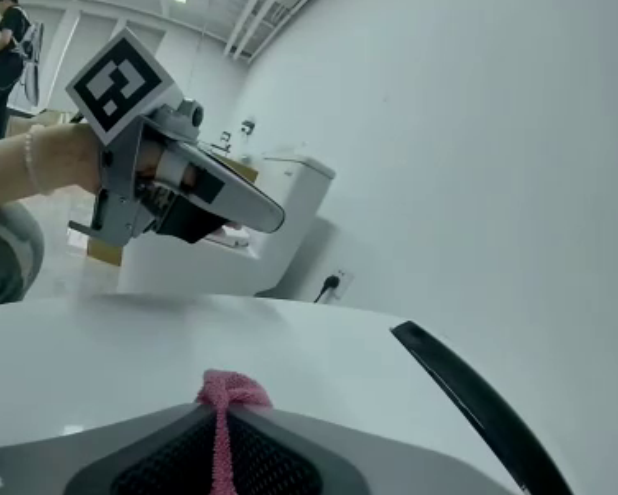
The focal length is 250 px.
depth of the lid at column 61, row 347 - 8.7 centimeters.
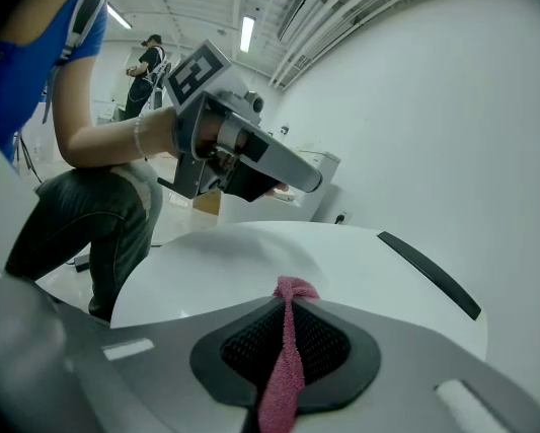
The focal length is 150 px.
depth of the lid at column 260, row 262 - 17.2 centimeters.
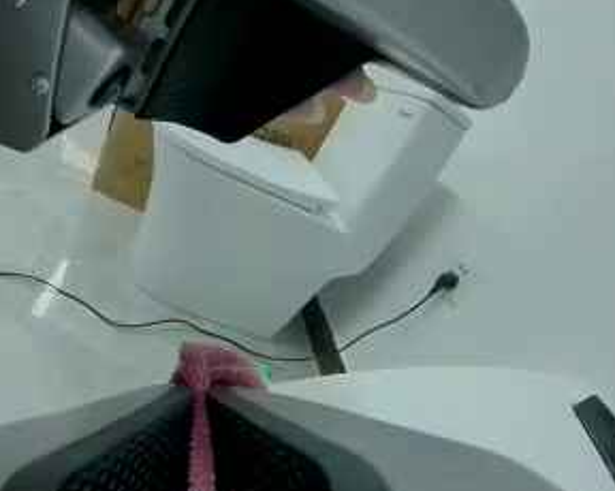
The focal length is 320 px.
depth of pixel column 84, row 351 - 50.9 centimeters.
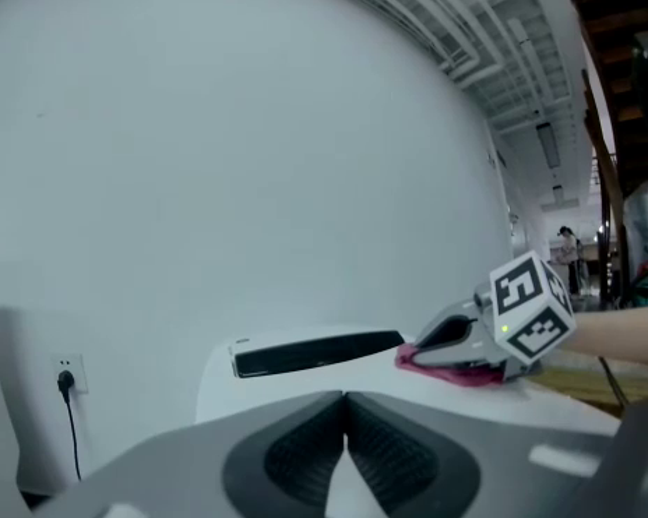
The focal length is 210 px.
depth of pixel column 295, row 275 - 53.3 centimeters.
